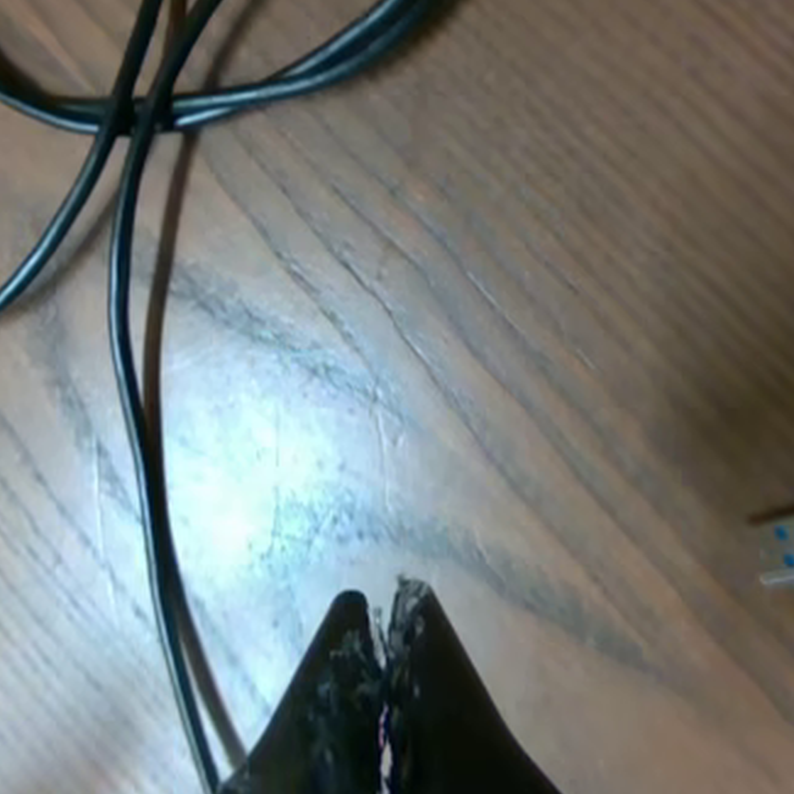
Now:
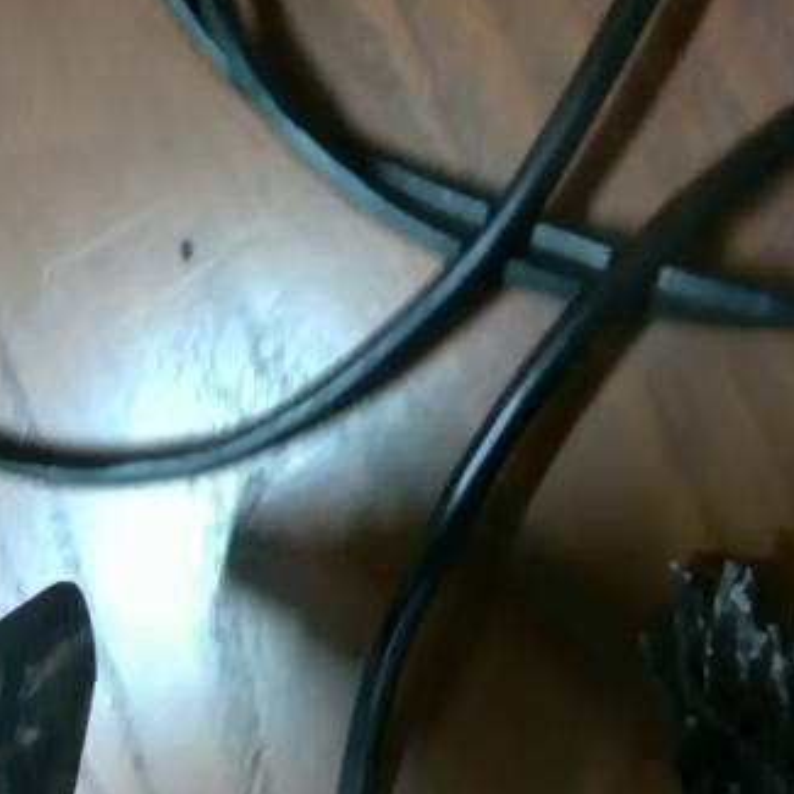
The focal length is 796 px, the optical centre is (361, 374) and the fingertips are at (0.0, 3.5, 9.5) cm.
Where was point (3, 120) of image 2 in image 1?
out of view
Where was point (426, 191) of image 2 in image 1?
[84, 110]
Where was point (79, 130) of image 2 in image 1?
out of view
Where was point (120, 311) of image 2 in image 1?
out of view
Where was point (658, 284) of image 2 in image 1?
[174, 104]
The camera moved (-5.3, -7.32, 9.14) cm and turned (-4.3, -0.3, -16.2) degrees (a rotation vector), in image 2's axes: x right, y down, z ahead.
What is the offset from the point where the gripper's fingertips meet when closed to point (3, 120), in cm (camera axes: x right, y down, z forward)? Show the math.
Match in image 1: out of view, so can't triangulate
Depth by eye ≈ 12.0 cm
Right of the camera = (x − centre x) × depth ÷ focal length = (3 − 361) × 12.0 ÷ 796 = -5.4 cm
Down from the camera = (y − centre y) × depth ÷ focal length = (120 − 374) × 12.0 ÷ 796 = -3.8 cm
From the fingertips = (right, down, depth) − fingertips = (-5.4, -3.8, 12.0) − (0.0, 3.5, 9.5) = (-5.4, -7.3, 2.5) cm
Between the fingers? no
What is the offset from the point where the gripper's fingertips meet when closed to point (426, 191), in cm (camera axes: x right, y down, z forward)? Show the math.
Match in image 1: (84, 110)
Lens distortion: small
With the camera's turn undone = (84, 110) rotated by (4.3, 0.3, 16.2) degrees = (176, -26)
Shift in x = 176 − 426 = -250 px
Pixels from centre = 176 − 361 = -185 px
Depth = (focal length × move right − pixels from centre × move ahead) ÷ shift = (796 × (-5.3) − (-185) × 9.14) ÷ (-250) = (-4218.8 − (-1690.9)) ÷ (-250) = -2527.9 ÷ (-250) = 10.1 cm
Right of the camera = (x − centre x) × depth ÷ focal length = (426 − 361) × 10.1 ÷ 796 = 0.8 cm
Down from the camera = (y − centre y) × depth ÷ focal length = (191 − 374) × 10.1 ÷ 796 = -2.3 cm
From the fingertips = (right, down, depth) − fingertips = (0.8, -2.3, 10.1) − (0.0, 3.5, 9.5) = (0.8, -5.8, 0.6) cm
Between the fingers? no
